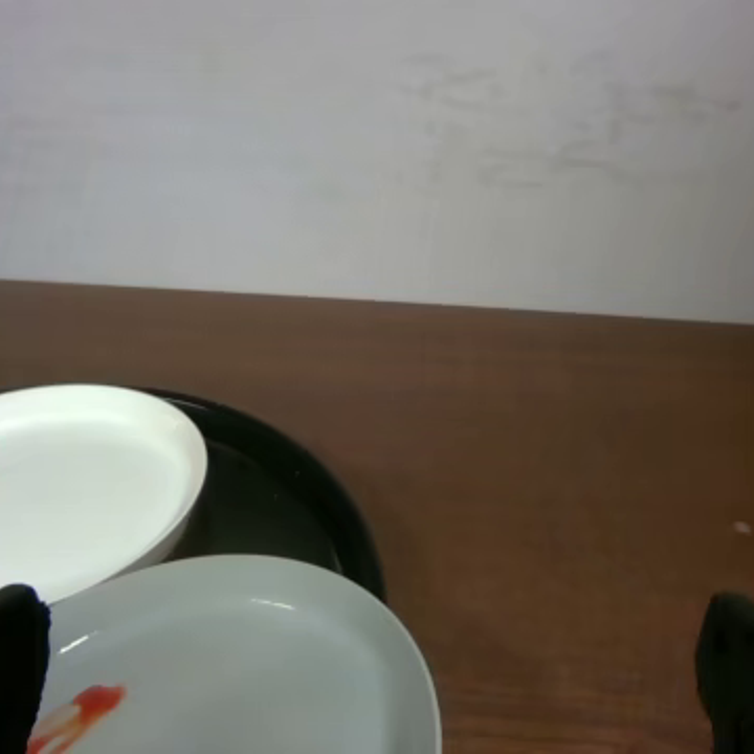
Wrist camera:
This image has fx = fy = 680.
Is the white plate at pixel 74,459 at a distance of less than 200 millimetres from the tips of the gripper fingers? Format: JSON
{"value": false}
Is the tray at pixel 275,509 at a distance of less than 490 millimetres from the tips of the gripper fingers? Format: JSON
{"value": true}
